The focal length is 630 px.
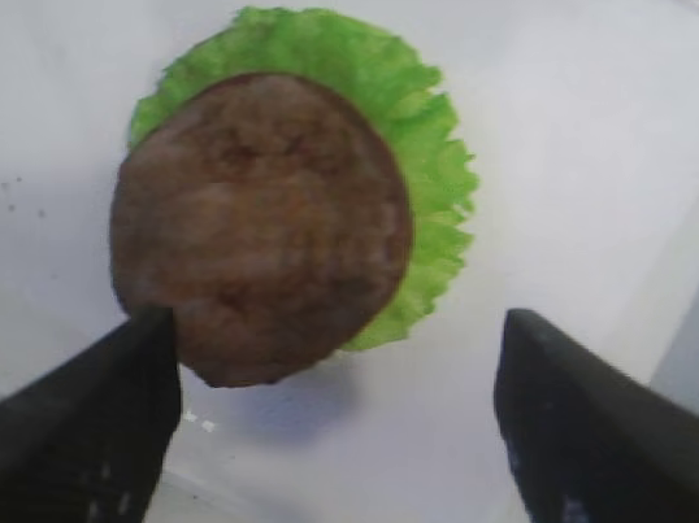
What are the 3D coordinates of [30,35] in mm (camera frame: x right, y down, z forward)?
(-110, -78, 215)

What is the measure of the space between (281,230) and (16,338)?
120 mm

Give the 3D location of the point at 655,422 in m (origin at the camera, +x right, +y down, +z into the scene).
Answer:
(0.037, 0.020, 0.080)

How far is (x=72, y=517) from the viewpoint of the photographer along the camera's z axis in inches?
3.14

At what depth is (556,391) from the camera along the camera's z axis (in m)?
0.096

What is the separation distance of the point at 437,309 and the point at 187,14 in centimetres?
13.3

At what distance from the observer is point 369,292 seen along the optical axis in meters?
0.186

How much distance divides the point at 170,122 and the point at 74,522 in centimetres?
12.8

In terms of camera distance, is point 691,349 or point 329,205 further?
point 691,349

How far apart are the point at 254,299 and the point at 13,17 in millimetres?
131

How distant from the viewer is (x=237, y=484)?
24.1cm

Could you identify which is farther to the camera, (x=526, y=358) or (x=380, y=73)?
(x=380, y=73)

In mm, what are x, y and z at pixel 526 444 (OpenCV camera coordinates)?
(30, 31, 109)

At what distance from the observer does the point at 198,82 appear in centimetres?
19.8

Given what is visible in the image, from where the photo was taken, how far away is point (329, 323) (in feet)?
0.617

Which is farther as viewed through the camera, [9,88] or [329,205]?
[9,88]

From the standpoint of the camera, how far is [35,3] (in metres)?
0.213

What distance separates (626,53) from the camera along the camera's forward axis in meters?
0.208

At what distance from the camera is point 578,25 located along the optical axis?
0.206 meters

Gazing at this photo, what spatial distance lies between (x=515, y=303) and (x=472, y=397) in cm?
3.8

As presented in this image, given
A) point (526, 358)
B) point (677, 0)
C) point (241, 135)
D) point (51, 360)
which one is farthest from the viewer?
point (51, 360)

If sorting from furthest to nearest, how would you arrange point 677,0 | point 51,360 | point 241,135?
point 51,360, point 677,0, point 241,135
